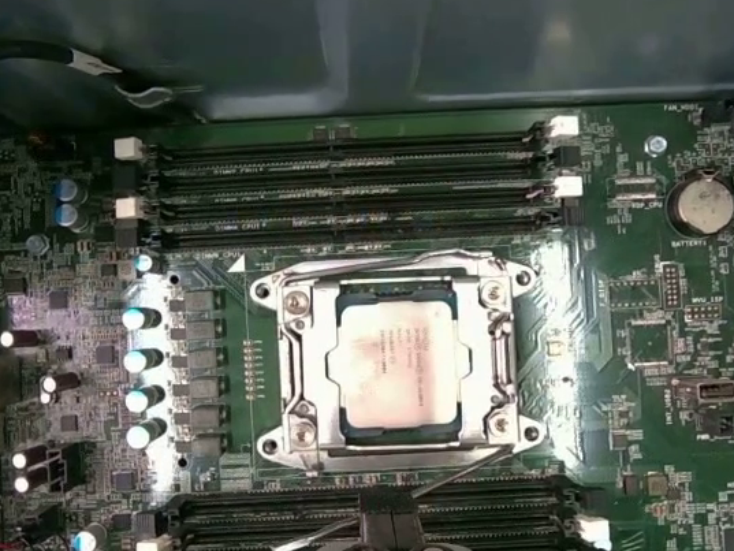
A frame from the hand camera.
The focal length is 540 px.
The camera sees the green motherboard located at (686, 379) at a depth of 19.7 cm.
The picture puts point (464, 203) at a depth of 19.6 cm.
The camera is separated from point (658, 498) by 19.4 cm.
Straight-line distance, the green motherboard located at (686, 379) to point (658, 498): 4.4 cm.
Along the camera's viewing axis, point (187, 484) is 19.0 cm out.
The picture puts point (723, 19) at a depth of 15.3 cm.
The distance from the camera to point (108, 116) is 19.0 cm.
